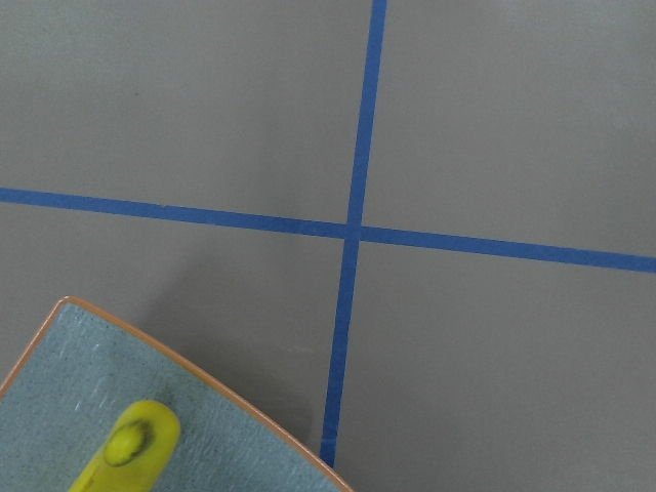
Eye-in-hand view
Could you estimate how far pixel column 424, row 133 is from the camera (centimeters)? 32.3 cm
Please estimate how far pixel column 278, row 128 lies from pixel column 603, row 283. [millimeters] 239 mm
